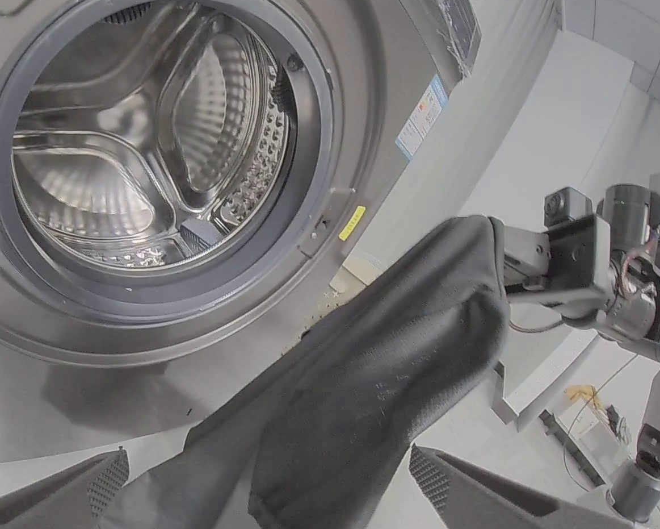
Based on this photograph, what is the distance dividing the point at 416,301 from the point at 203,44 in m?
0.514

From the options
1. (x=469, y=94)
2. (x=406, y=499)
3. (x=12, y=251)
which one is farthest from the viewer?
(x=469, y=94)

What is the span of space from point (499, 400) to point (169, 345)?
195.2cm

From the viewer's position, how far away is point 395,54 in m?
0.291

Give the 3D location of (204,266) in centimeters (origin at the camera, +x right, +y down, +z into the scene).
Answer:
(-16.2, 0.0, 36.0)

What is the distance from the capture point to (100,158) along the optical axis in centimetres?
37.5

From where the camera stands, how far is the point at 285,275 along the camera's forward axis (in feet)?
1.311

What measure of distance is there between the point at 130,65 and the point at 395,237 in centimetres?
176.4

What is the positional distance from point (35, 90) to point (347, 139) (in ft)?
1.427

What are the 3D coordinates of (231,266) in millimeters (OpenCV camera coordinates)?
(-124, 0, 360)

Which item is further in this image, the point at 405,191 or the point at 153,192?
the point at 405,191

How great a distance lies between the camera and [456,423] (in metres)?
1.183

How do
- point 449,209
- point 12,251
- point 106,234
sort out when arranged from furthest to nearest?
1. point 449,209
2. point 106,234
3. point 12,251

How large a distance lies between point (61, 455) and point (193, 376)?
0.852 ft

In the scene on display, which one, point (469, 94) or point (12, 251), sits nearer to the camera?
point (12, 251)

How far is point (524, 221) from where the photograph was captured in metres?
2.218

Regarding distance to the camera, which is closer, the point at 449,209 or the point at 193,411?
the point at 193,411

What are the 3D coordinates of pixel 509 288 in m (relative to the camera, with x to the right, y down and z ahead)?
(0.152, 0.016, 0.235)

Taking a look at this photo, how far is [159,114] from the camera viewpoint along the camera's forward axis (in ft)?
1.316

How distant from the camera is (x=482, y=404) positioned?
5.154 ft

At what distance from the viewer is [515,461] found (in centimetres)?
122.5

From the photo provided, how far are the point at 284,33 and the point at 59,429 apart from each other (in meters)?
0.514

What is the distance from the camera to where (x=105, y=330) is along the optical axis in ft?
0.778
